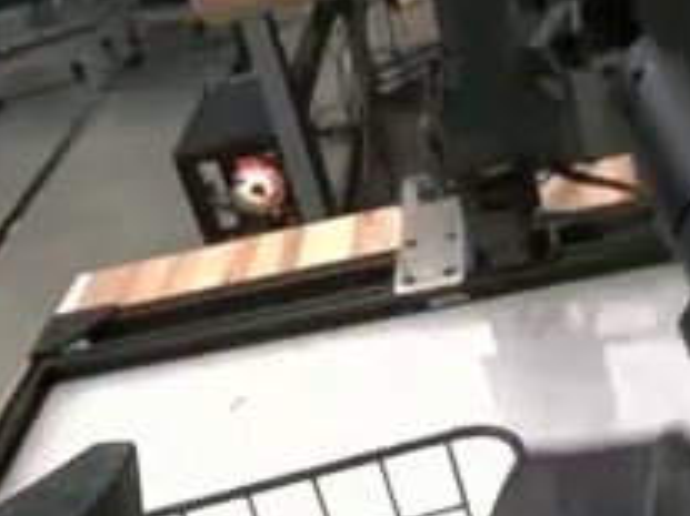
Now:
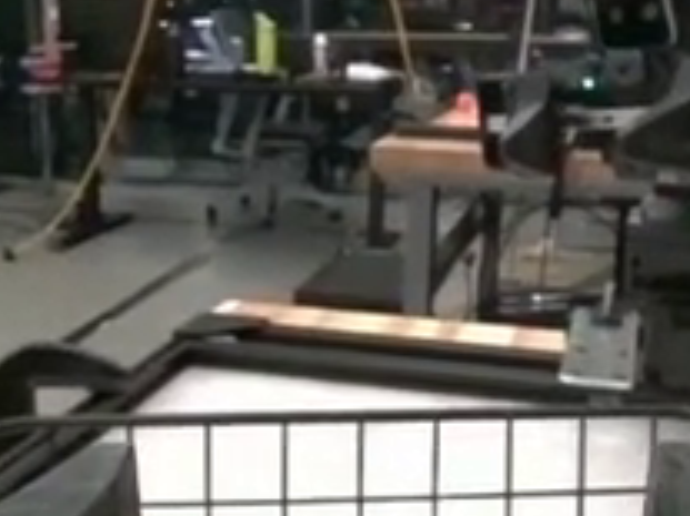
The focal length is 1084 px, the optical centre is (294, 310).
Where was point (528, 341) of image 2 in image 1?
[365, 240]
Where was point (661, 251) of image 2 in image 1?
[460, 138]
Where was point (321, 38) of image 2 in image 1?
out of view
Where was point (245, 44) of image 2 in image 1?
out of view
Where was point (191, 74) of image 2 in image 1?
out of view
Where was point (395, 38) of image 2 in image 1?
out of view
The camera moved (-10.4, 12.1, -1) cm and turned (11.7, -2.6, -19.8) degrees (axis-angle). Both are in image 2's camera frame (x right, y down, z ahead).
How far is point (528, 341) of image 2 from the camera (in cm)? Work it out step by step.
In image 1: (365, 240)
Lens distortion: small
With the camera's turn undone = (365, 240) rotated by (-11.7, 2.6, 19.8) degrees = (396, 496)
Shift in y = 496 − 341 = 155 px
Pixels from centre = 496 − 310 = 186 px
Depth = (focal length × move down − pixels from centre × move ahead) ÷ shift = (1084 × 12.1 − 186 × (-1)) ÷ 155 = (13116.4 − (-186)) ÷ 155 = 13302.4 ÷ 155 = 85.8 cm
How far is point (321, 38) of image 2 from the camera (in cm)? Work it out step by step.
In image 1: out of view, so can't triangulate
Estimated depth ≈ 407.3 cm
